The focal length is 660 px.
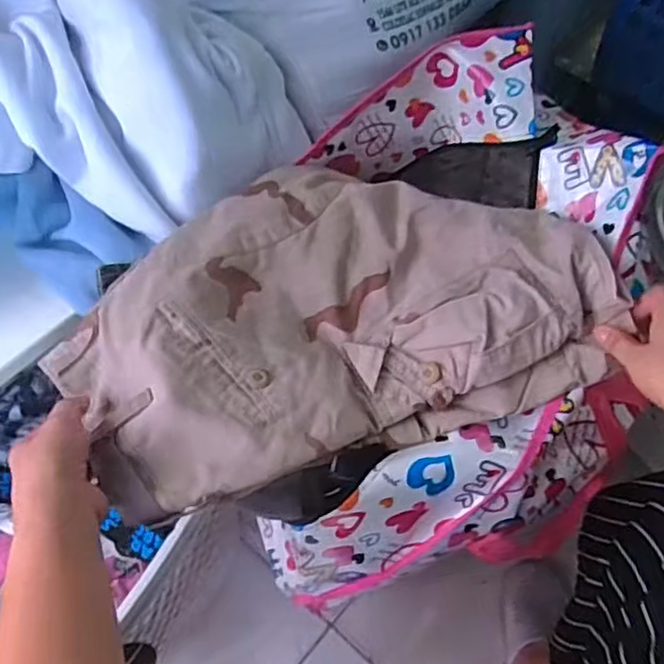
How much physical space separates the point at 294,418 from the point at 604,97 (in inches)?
31.85

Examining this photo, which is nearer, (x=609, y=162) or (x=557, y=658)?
(x=609, y=162)

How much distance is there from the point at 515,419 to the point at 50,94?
503mm

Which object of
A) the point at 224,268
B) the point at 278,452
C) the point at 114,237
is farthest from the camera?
the point at 114,237

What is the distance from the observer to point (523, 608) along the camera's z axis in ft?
3.037

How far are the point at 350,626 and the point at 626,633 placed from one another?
0.493m

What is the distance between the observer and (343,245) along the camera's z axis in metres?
0.594

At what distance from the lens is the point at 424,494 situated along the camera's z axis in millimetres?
548

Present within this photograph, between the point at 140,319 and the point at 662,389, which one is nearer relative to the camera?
the point at 662,389

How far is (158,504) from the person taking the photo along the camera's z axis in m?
0.467

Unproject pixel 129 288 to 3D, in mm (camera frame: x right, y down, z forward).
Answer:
(-171, -37, 557)

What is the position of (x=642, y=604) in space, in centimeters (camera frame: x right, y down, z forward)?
(24.8, 21.8, 52.4)

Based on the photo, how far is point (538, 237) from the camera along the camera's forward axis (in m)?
0.581

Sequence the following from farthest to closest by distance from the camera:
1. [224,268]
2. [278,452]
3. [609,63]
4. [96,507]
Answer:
1. [609,63]
2. [224,268]
3. [278,452]
4. [96,507]

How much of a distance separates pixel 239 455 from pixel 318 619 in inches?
22.15

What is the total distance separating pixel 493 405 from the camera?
0.559 meters

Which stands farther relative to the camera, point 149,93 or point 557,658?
point 557,658

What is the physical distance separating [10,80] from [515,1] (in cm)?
79.7

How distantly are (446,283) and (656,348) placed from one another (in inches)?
6.93

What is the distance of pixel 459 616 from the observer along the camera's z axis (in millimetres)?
927

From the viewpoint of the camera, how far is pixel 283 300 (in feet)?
1.902

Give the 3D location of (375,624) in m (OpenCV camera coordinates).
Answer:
(0.062, 0.415, 0.934)

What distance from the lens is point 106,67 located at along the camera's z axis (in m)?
0.578
